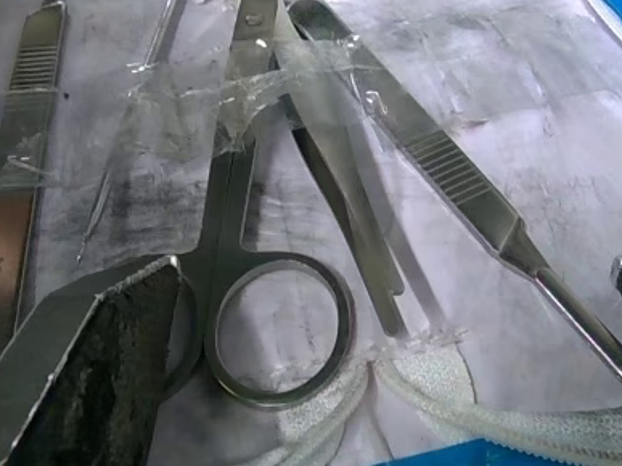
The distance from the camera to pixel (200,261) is 10.8 cm.
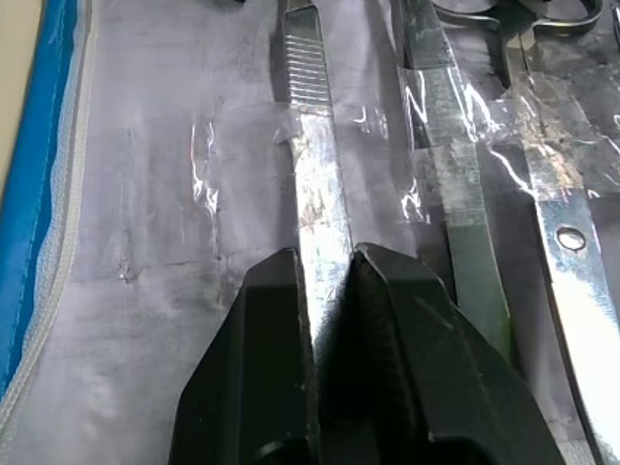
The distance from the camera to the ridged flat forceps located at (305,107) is 12.4 cm.
